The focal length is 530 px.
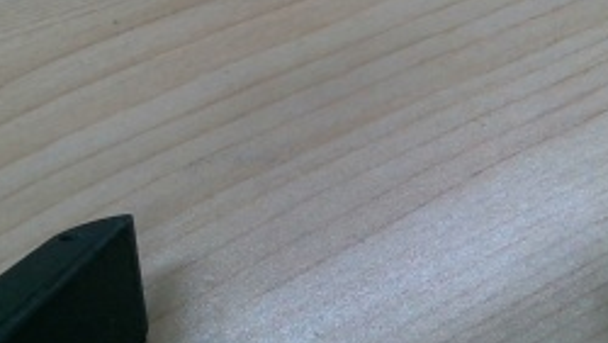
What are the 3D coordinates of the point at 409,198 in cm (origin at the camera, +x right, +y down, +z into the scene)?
(3.0, 0.8, 14.8)

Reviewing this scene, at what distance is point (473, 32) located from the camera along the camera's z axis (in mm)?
176

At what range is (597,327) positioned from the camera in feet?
0.414

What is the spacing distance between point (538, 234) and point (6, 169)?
6.14 inches

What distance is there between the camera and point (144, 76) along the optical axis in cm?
17.7

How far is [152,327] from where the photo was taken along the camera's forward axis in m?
0.135

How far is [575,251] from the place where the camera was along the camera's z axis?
13.6cm

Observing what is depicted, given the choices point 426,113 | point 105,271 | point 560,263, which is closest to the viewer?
point 105,271

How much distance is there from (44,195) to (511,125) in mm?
140

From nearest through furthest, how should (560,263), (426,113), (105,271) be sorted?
(105,271) → (560,263) → (426,113)

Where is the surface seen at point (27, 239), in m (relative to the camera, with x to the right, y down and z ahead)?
(-0.077, 0.019, 0.152)

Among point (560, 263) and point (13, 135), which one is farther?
point (13, 135)

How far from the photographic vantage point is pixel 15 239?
15.2cm

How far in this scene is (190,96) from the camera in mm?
171

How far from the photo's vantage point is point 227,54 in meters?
0.178

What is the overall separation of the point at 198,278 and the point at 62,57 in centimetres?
9.5

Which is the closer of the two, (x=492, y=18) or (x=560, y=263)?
(x=560, y=263)

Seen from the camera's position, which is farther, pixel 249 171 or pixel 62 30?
pixel 62 30

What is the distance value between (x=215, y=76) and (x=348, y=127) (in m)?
0.047

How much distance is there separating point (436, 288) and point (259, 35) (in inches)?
4.01

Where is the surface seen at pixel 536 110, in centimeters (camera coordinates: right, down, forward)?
(7.2, -1.9, 15.9)

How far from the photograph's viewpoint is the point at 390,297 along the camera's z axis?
13.4 cm
